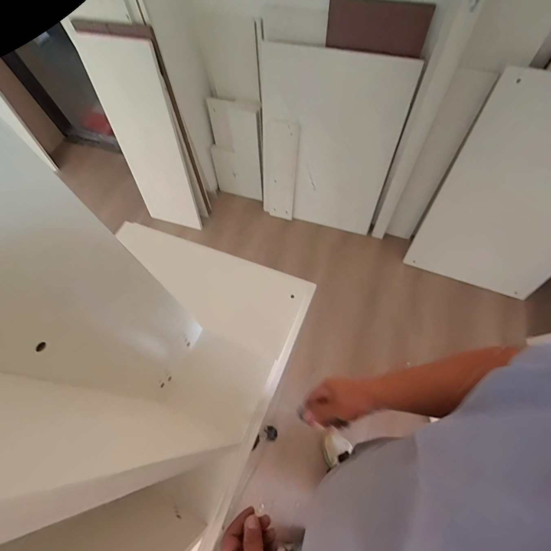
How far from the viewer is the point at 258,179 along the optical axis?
1.902m

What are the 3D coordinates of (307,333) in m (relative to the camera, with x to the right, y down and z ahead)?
(0.217, 0.393, 2.068)

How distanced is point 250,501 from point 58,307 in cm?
126.1

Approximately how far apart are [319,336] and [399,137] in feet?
4.164

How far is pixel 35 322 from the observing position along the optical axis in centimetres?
33.1

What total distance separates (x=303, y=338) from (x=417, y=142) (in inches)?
52.40

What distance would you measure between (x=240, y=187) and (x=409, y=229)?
3.541 ft

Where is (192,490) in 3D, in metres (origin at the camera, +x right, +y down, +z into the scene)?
(-0.162, 0.417, 0.592)

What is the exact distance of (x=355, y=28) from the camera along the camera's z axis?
129.4 centimetres

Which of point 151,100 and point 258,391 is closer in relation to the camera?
point 258,391

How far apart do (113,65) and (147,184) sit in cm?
63.4

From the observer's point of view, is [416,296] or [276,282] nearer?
[276,282]

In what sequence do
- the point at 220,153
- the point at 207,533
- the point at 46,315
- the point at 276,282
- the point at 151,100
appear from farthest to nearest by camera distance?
the point at 220,153 → the point at 151,100 → the point at 276,282 → the point at 207,533 → the point at 46,315

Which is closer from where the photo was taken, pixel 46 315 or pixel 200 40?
pixel 46 315

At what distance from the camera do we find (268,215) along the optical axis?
1971 millimetres

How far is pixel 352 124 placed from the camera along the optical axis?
1522 mm

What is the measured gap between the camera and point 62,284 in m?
0.353

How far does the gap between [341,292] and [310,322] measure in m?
0.286

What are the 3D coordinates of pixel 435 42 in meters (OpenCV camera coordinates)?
(0.636, -0.927, 1.214)

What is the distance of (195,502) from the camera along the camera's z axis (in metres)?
0.588

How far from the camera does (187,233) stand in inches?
79.12

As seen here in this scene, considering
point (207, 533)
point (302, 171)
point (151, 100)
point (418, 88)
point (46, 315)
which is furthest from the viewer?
point (302, 171)

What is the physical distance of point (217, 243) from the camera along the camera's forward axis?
6.601 feet
